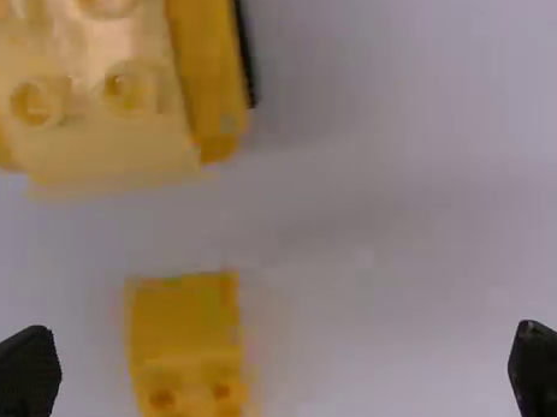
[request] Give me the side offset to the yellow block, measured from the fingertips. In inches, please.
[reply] 0.9 inches left
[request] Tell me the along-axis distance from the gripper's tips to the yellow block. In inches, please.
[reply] 0.5 inches
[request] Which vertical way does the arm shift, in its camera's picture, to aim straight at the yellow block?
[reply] down
